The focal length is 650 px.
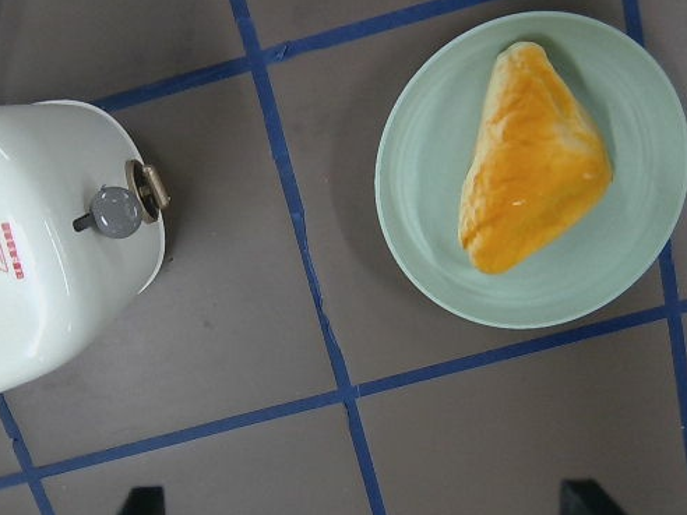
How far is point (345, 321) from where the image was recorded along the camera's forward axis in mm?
459

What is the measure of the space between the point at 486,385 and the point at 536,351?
44mm

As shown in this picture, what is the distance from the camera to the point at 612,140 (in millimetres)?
435

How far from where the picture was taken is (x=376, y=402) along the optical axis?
0.476 meters

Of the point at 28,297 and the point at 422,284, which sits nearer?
the point at 28,297

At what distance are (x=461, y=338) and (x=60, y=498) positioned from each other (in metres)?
0.325

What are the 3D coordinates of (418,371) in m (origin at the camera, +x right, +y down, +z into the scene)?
(0.054, 0.083, 0.472)

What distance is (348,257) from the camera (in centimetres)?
44.8

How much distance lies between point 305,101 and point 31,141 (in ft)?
0.601

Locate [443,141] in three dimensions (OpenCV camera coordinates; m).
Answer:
(0.064, -0.075, 0.425)

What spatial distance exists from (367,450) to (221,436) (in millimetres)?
109

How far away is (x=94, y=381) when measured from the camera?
1.511 ft

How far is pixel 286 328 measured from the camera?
1.503 feet

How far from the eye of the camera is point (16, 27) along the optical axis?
400 mm

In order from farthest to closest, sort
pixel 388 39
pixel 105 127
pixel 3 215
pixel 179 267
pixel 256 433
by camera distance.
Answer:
pixel 256 433 > pixel 179 267 > pixel 388 39 > pixel 105 127 > pixel 3 215

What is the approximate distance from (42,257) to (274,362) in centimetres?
21.9

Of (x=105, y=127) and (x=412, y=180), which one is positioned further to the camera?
(x=412, y=180)

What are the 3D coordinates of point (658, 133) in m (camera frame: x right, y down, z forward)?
(0.201, -0.079, 0.426)

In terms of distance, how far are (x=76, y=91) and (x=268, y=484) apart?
0.312m

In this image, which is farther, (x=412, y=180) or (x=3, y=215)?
(x=412, y=180)

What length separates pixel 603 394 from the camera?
484 millimetres

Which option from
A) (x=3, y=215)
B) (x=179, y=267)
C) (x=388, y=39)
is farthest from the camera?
(x=179, y=267)

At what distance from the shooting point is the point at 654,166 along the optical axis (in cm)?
43.3
